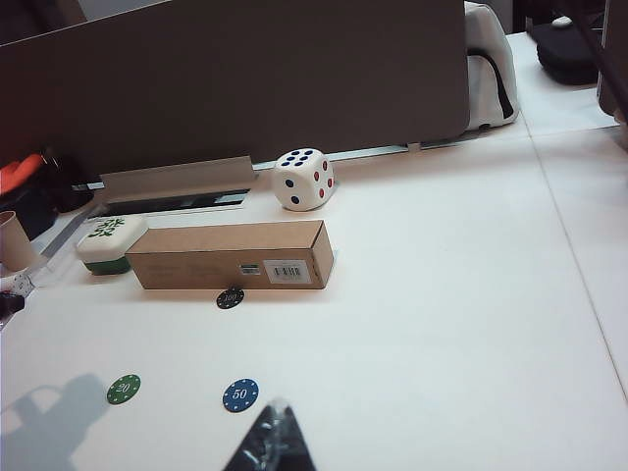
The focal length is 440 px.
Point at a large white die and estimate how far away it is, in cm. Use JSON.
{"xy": [302, 179], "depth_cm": 72.2}
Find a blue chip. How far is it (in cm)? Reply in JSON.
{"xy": [240, 395], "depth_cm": 47.1}
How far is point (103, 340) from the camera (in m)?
0.604
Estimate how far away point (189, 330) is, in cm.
57.8
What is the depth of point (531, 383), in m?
0.408
